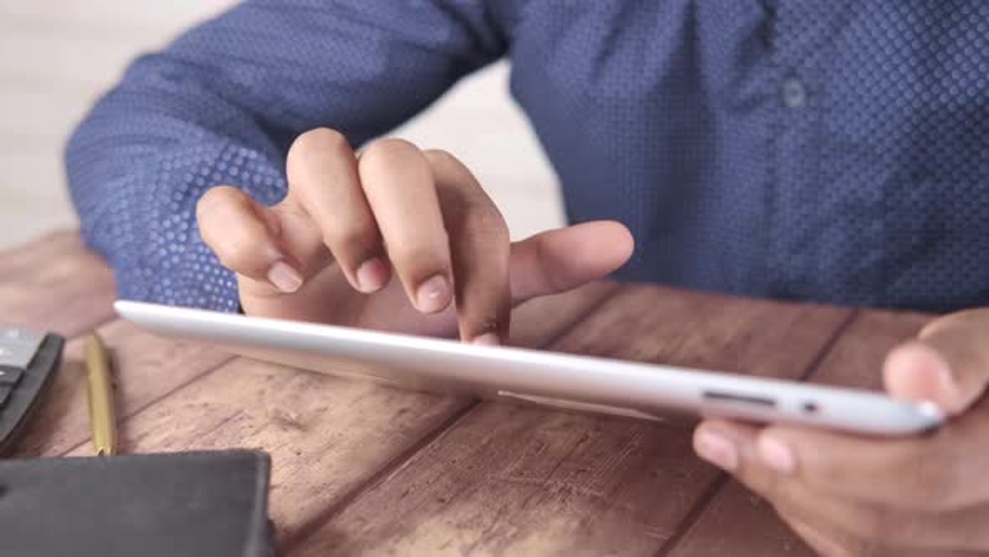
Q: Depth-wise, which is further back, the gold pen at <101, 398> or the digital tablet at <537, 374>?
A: The gold pen lies farther out.
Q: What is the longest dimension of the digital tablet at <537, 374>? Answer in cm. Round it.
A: I'd say 23 cm.
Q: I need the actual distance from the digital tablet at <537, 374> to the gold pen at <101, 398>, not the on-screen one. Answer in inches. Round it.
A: Around 7 in.
